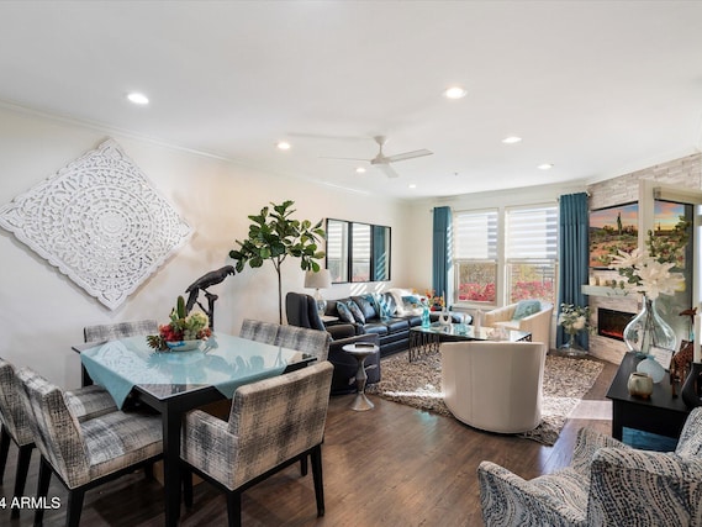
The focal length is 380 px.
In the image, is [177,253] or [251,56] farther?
[177,253]

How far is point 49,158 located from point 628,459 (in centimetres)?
427

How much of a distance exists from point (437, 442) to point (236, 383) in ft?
5.60

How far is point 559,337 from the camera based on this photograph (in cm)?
583

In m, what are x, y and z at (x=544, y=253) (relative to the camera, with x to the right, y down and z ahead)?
(3.21, -0.16, 6.21)

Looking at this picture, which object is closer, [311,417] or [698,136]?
[311,417]

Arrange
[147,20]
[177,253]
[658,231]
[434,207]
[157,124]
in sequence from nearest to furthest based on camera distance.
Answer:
[147,20]
[658,231]
[157,124]
[177,253]
[434,207]

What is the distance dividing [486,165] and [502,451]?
3.45 m

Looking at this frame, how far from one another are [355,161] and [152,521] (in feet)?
12.7

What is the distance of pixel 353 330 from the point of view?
4.97 m

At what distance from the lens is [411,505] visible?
2.17 m

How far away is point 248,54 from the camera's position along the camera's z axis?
234 cm

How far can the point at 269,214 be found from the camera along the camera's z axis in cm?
478

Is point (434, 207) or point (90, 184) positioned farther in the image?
point (434, 207)

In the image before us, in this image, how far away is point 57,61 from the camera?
2.48 m

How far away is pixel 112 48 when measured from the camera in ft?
7.59

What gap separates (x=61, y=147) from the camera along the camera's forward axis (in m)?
3.41

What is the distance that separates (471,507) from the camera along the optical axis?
2128 millimetres

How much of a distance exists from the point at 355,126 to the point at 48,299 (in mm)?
3038

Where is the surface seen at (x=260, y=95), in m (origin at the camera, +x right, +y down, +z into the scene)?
(-0.67, -1.26, 2.91)

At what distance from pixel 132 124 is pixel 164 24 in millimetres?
1806

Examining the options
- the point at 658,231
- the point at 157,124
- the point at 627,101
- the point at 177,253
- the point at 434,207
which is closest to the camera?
the point at 658,231

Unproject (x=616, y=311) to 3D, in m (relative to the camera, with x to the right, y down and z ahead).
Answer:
(3.72, 0.67, 5.21)
